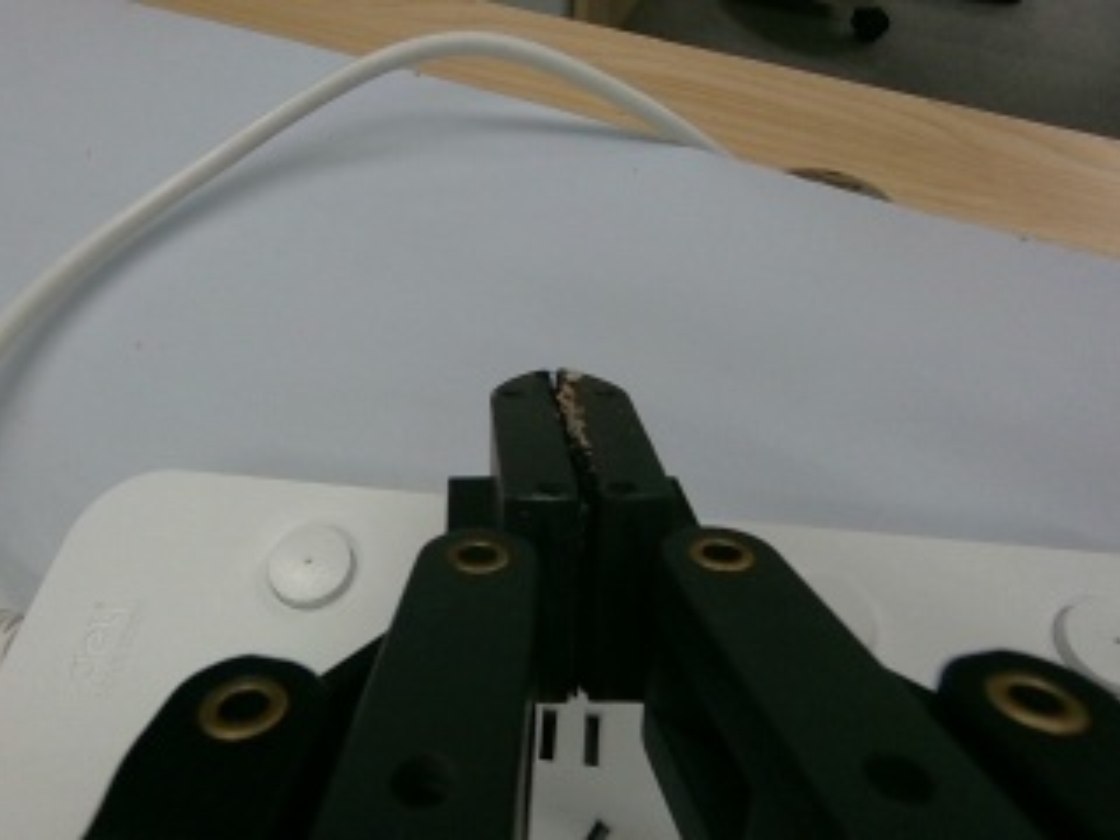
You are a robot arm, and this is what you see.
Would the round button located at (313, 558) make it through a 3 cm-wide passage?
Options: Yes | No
Yes

